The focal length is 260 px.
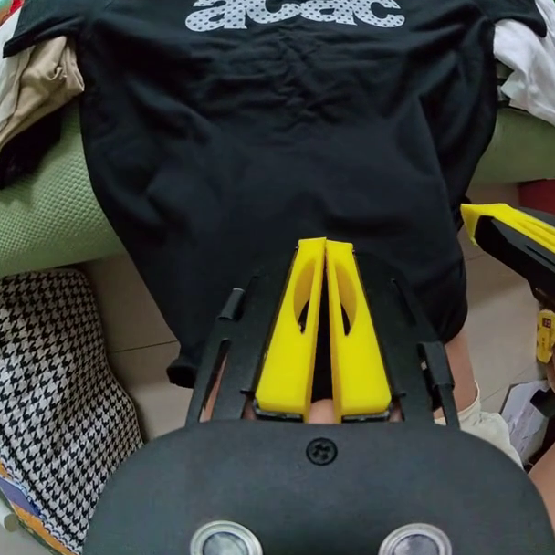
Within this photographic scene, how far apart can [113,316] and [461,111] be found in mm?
1058

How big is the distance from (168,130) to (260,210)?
6.16 inches

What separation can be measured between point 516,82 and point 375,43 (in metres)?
0.234

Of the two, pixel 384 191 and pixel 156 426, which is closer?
pixel 384 191

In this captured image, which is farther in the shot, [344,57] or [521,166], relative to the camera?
[521,166]

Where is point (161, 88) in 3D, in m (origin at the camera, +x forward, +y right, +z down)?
(0.255, -0.159, -0.230)

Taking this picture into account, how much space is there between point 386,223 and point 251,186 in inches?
5.83

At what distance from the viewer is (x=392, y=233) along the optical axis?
24.7 cm

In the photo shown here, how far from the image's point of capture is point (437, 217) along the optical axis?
24.6 cm

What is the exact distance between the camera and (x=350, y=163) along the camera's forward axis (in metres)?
0.259

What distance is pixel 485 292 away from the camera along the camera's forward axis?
33.66 inches

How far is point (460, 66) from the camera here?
9.34 inches

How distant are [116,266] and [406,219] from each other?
2.830 feet

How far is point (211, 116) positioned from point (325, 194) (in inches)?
6.54

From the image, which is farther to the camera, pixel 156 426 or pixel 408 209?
pixel 156 426

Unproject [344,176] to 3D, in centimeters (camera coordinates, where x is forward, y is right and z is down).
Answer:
(25.5, 7.0, -10.9)

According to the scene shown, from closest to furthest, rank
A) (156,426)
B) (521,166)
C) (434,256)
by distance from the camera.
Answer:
(434,256) < (521,166) < (156,426)

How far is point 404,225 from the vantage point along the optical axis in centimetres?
24.7

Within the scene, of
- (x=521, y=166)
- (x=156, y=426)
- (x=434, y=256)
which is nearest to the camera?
(x=434, y=256)

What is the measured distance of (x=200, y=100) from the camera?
0.259m

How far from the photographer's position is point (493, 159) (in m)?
0.317

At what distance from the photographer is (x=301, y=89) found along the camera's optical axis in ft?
0.847

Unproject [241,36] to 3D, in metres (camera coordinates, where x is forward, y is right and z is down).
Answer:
(0.250, -0.066, -0.316)
